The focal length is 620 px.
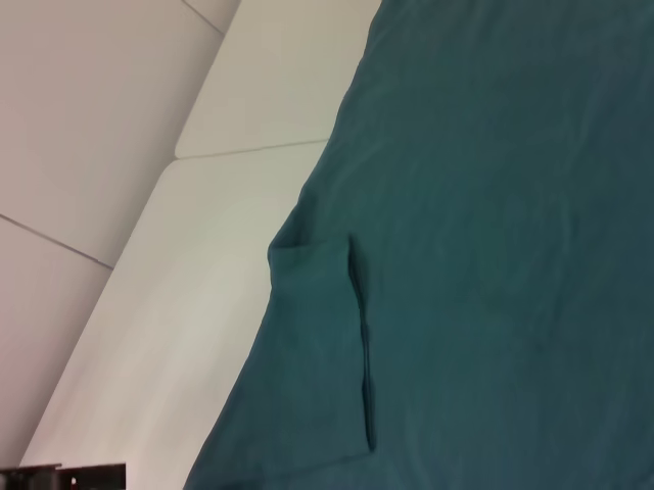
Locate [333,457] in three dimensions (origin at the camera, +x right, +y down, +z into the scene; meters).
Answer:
(0.001, 0.145, 0.429)

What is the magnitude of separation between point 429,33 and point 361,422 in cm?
35.8

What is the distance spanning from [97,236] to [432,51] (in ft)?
1.767

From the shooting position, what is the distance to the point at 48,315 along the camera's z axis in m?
0.826

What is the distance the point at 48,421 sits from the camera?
76.3 centimetres

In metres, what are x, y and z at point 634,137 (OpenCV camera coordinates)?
(0.185, -0.068, 0.384)

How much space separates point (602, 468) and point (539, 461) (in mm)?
33

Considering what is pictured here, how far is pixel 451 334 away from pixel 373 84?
28.7cm

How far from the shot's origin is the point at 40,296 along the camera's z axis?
81.9 centimetres

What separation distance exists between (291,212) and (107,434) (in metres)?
0.315

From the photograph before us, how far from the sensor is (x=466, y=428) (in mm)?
371

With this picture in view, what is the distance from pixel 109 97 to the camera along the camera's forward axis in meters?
0.847

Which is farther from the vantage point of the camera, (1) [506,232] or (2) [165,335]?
(2) [165,335]

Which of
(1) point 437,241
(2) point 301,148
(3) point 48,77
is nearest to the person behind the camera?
(1) point 437,241

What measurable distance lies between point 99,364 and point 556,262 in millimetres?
562

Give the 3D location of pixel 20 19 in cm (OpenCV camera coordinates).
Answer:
(-38.1, -27.9, 76.3)

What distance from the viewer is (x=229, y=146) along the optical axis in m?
0.763

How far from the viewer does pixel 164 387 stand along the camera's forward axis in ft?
2.037

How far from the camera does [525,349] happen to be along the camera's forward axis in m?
0.367

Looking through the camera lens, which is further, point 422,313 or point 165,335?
point 165,335

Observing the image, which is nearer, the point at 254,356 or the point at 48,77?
the point at 254,356

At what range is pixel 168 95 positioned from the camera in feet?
2.956

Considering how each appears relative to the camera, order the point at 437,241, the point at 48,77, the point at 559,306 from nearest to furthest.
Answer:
the point at 559,306, the point at 437,241, the point at 48,77
